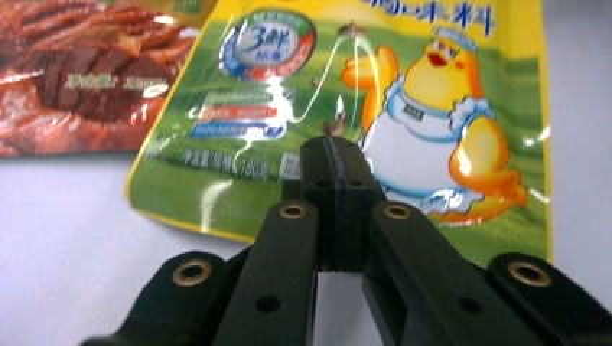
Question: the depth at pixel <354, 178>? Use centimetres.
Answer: 8.2

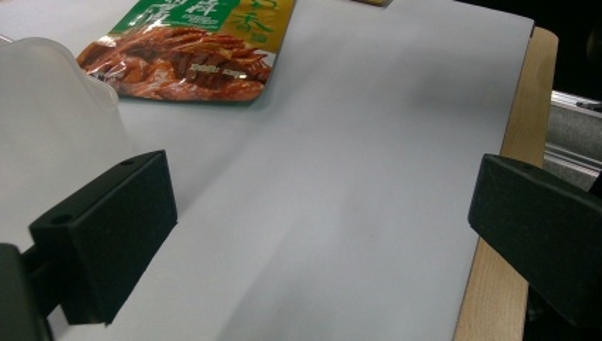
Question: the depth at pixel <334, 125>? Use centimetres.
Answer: 22.0

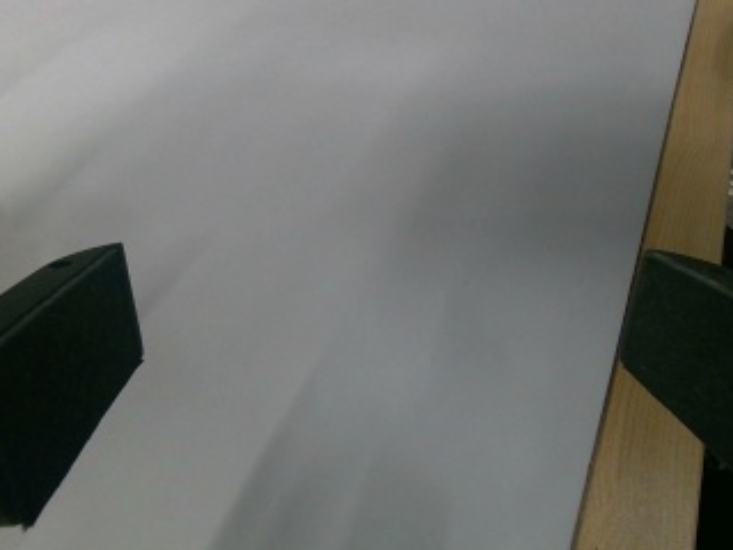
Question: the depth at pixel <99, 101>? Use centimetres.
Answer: 24.7

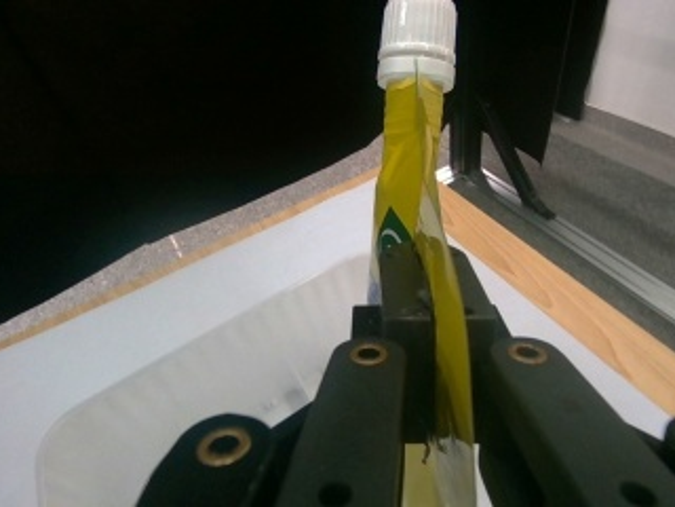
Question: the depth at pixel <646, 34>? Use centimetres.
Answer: 135.7

